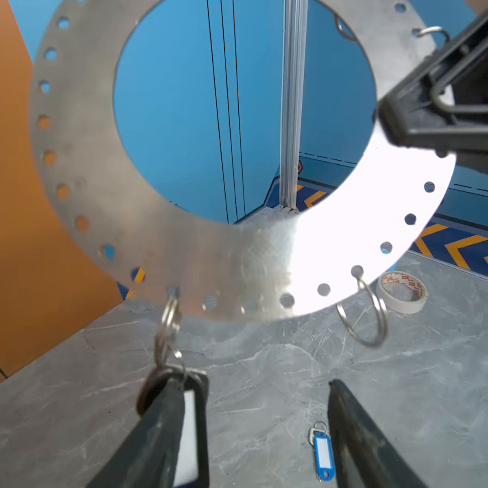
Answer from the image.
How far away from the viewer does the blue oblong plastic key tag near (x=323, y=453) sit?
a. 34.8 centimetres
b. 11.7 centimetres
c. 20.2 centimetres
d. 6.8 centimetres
a. 34.8 centimetres
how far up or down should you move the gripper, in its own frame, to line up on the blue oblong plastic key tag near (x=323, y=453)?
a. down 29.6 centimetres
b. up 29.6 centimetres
a. down 29.6 centimetres
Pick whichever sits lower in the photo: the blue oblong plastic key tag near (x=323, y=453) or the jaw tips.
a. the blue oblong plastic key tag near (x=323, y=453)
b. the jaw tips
a. the blue oblong plastic key tag near (x=323, y=453)
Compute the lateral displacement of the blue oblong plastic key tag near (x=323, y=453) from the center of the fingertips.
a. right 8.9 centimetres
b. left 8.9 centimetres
a. right 8.9 centimetres
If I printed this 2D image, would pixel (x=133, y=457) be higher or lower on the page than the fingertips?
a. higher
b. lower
b. lower
